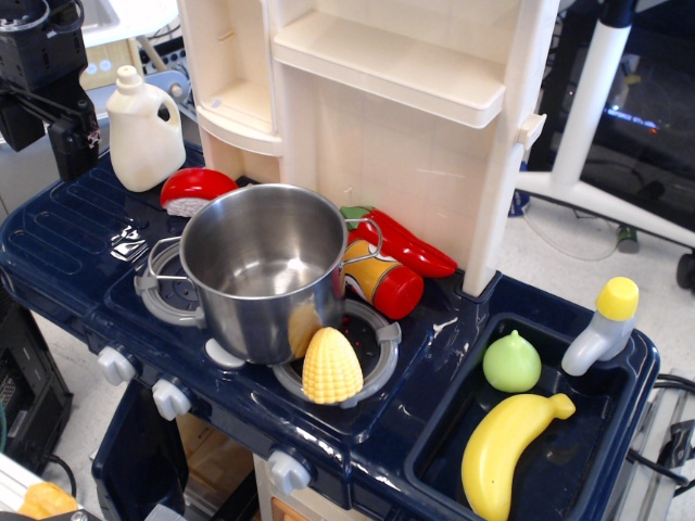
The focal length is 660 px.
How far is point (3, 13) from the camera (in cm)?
37.0
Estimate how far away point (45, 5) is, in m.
0.386
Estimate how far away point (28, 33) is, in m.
0.375
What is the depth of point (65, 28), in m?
0.401
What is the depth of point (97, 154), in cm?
44.7
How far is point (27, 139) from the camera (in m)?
0.467
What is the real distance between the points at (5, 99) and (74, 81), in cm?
5.8
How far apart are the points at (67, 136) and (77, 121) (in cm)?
1.1
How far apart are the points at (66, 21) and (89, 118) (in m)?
0.059
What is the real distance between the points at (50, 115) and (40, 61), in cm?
3.6
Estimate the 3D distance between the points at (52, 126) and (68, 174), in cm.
3.8
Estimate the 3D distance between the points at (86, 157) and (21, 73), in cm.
7.1
